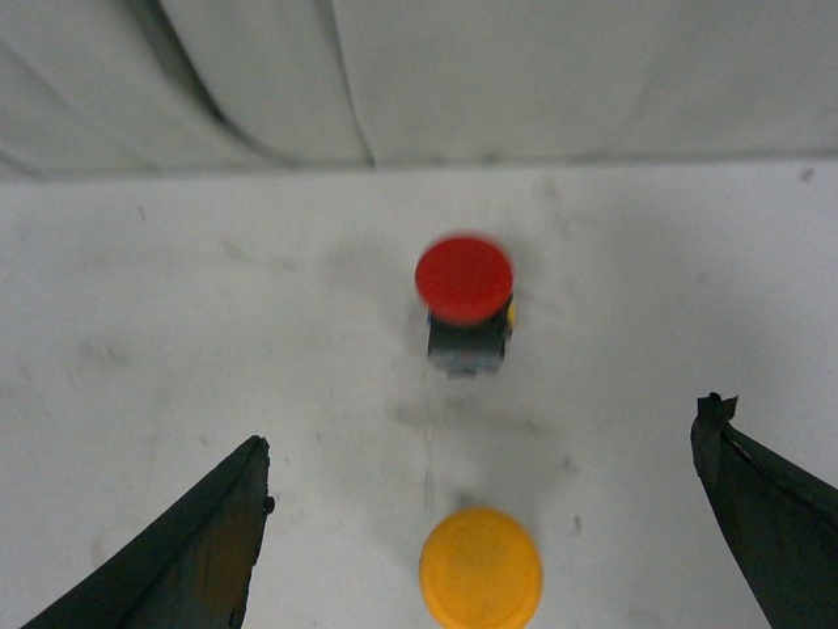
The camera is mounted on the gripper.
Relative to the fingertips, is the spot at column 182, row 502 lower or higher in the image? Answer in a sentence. The spot at column 182, row 502 is lower in the image.
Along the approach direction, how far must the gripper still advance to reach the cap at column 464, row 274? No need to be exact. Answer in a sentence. The approach-axis offset between the TCP and the cap at column 464, row 274 is 0.11 meters.
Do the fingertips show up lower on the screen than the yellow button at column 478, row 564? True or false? False.
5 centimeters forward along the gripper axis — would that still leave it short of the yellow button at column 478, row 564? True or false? False.
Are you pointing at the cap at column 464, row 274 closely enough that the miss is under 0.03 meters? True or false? True.
